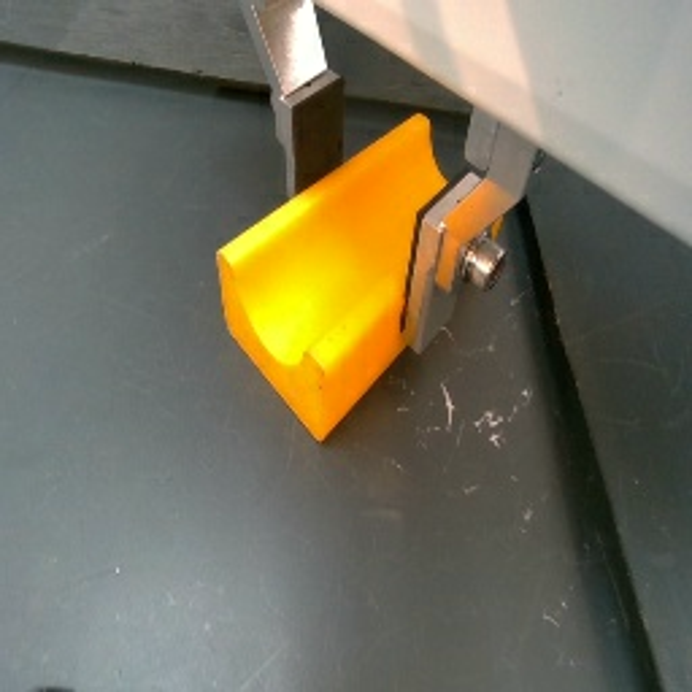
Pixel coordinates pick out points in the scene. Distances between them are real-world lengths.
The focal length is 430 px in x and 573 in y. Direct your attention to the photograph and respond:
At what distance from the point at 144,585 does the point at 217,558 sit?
18 millimetres

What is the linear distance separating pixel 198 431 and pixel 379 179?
0.09m

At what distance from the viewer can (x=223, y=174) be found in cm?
19.1

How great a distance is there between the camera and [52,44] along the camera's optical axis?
214mm

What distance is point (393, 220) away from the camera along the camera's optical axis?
0.16 metres

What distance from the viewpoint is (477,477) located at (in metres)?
0.13

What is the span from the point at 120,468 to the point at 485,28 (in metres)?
0.12

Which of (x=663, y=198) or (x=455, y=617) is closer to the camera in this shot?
(x=663, y=198)

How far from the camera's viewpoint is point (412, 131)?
16.9 centimetres

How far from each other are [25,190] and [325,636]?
17.9 cm

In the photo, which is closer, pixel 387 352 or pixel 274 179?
pixel 387 352

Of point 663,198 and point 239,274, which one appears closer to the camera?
point 663,198

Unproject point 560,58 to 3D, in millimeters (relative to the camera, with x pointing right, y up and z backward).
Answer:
(34, 33, -63)

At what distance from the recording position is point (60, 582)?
0.348ft

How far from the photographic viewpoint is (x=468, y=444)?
135 mm

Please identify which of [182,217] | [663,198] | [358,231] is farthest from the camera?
[182,217]

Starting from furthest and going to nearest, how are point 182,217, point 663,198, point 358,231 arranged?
1. point 182,217
2. point 358,231
3. point 663,198

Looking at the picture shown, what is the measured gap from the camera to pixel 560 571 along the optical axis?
0.386 feet

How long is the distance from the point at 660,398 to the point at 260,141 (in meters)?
0.18

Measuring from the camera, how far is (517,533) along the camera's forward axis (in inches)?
4.81

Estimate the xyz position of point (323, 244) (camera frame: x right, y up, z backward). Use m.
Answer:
(-0.005, 0.026, -0.143)

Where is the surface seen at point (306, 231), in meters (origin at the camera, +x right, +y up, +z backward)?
(-0.010, 0.029, -0.137)

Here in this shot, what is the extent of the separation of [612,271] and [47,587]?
183 mm
